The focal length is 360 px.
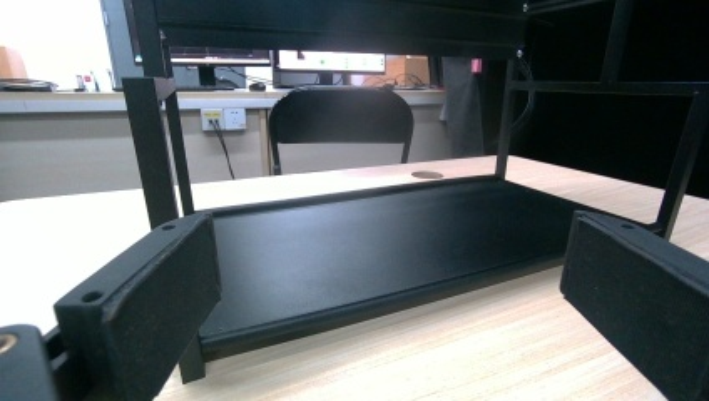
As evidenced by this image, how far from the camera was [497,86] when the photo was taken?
1557 mm

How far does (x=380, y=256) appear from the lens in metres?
0.267

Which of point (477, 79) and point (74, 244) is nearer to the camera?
point (74, 244)

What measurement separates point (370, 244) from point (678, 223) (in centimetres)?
33.3

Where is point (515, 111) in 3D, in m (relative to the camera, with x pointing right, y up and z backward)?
(0.696, 0.390, -1.562)

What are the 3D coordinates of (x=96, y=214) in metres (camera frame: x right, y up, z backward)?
(-0.281, -0.015, -0.393)

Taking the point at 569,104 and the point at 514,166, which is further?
the point at 569,104

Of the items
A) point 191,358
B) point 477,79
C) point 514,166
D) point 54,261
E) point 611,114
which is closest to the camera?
point 191,358

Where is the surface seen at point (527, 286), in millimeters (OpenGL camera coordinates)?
(117, -58, -245)

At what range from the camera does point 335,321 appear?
0.195 m

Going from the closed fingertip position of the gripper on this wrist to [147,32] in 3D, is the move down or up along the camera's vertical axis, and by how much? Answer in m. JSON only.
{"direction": "up", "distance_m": 0.081}

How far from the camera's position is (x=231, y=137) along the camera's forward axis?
1.510 meters

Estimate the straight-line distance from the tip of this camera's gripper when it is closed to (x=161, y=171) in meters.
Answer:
0.075

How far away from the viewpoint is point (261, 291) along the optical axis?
0.222 m

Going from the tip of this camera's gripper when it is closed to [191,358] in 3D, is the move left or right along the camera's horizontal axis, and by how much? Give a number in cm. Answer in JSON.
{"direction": "left", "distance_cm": 8.2}

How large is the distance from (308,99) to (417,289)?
90.7 cm

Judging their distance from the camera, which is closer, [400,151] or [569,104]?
[569,104]

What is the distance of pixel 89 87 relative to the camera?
4.548 ft

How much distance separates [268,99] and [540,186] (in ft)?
4.204

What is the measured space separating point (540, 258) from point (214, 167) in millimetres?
1453

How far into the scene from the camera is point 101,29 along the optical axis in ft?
8.508

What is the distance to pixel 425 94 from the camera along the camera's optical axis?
71.47 inches

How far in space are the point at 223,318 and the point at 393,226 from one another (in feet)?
0.563

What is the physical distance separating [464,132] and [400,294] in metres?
1.513

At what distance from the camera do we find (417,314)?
216 millimetres

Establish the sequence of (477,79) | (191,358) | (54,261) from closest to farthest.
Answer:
(191,358) → (54,261) → (477,79)

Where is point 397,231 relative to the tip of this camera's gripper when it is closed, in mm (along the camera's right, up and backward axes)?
(27, -18, -199)
